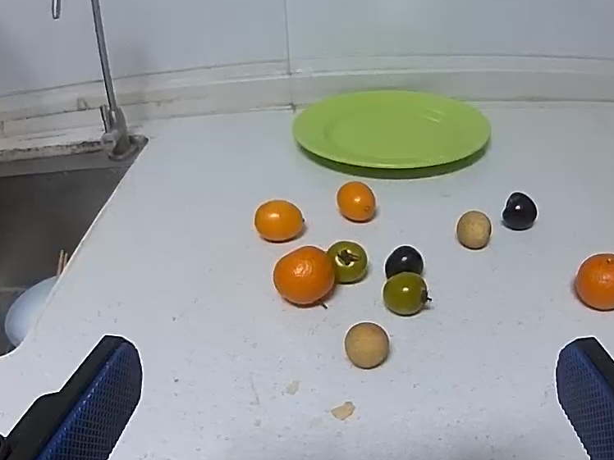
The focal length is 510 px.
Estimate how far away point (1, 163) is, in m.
0.598
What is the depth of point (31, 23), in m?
0.590
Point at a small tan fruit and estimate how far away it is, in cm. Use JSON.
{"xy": [475, 227], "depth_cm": 37.4}
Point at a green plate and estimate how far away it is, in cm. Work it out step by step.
Pixel: (375, 131)
Edge pixels: (293, 130), (489, 130)
Span in the image = 489 - 293 = 196 px
Actual span: about 21.7 cm
Depth = focal length * actual span / span in the image = 510 * 21.7 / 196 = 56.5 cm
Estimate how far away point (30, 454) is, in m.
0.063
